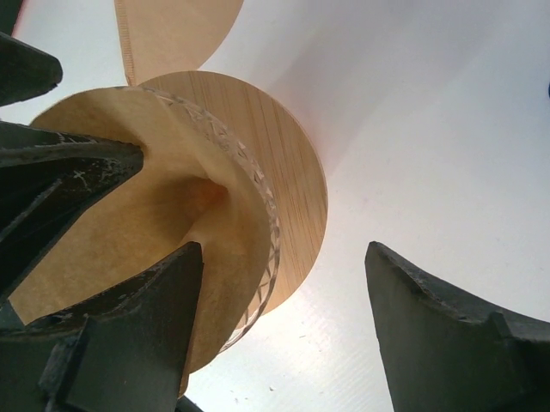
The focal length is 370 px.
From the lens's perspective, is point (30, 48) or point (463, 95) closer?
point (30, 48)

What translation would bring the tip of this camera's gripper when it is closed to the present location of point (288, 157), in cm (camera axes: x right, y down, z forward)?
(0.2, -3.8, 0.9)

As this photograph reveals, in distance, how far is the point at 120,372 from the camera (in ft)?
0.249

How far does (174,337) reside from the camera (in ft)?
0.364

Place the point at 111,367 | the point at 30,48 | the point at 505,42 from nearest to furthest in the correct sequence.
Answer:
the point at 111,367 → the point at 30,48 → the point at 505,42

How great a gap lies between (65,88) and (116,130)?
250 millimetres

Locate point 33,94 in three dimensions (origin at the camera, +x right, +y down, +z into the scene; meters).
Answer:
(-0.100, -0.046, 0.156)

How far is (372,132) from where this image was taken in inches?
11.19

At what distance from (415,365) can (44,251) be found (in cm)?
11.1

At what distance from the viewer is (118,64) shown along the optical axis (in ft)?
1.022

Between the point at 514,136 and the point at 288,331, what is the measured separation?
0.241 metres

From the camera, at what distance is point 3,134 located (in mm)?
89

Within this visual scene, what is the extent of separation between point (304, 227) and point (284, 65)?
0.171 meters

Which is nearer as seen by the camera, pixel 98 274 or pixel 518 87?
pixel 98 274

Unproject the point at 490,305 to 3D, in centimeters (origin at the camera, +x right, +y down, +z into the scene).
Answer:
(4.9, 2.3, 8.2)

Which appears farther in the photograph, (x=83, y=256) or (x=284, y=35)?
(x=284, y=35)

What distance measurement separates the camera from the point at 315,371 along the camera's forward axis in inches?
13.10

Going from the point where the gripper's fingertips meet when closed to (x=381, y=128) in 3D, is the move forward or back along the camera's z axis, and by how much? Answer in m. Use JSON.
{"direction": "forward", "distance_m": 0.133}

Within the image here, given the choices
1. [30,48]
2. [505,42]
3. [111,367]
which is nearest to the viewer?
[111,367]

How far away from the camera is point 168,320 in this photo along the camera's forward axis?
4.17 inches

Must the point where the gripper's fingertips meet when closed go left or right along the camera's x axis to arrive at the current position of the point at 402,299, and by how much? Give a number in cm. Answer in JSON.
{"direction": "right", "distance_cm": 3.1}

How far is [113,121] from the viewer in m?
0.119

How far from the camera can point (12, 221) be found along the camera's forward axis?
0.339 ft

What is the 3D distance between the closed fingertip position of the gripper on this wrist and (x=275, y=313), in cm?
19.6

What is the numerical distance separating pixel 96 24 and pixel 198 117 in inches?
10.60

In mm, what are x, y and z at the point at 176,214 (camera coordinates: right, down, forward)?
(-46, 4, 174)

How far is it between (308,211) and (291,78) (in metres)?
0.162
